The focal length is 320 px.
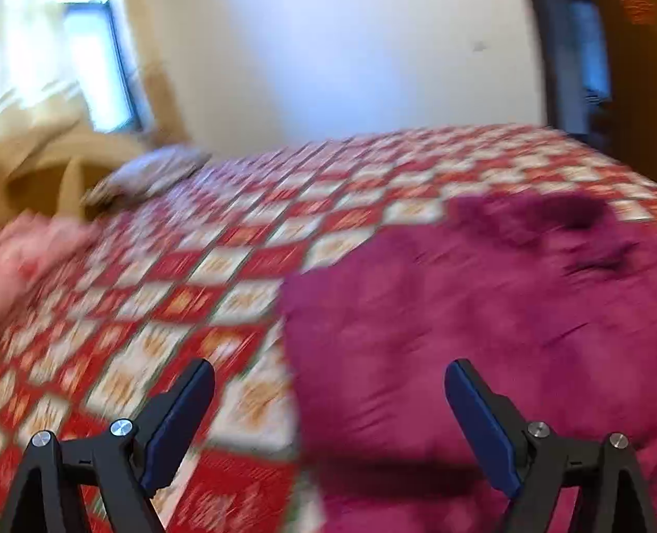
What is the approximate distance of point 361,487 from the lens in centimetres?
14.7

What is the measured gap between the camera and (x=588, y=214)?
296 mm

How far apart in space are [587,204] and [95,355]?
656mm

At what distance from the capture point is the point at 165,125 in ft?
5.193

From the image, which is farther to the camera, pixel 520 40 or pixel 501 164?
pixel 520 40

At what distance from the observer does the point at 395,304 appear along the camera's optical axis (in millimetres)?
258

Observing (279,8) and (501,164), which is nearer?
(501,164)

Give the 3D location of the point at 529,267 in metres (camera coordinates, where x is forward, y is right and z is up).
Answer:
(0.275, 0.201, 0.001)

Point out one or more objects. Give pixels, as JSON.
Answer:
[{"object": "pink pillow", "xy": [9, 274]}]

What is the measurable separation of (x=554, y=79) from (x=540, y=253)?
163.28 inches

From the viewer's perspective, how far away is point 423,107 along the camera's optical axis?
1.880m

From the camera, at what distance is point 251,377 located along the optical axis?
265 millimetres

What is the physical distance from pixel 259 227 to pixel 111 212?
3.425 feet

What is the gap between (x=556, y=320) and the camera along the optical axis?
0.693 ft

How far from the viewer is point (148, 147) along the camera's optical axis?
1.547m

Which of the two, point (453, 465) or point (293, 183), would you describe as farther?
point (293, 183)

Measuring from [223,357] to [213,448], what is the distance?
4.19 inches

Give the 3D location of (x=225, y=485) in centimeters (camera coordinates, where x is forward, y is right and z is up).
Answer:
(17.7, -7.2, -15.3)
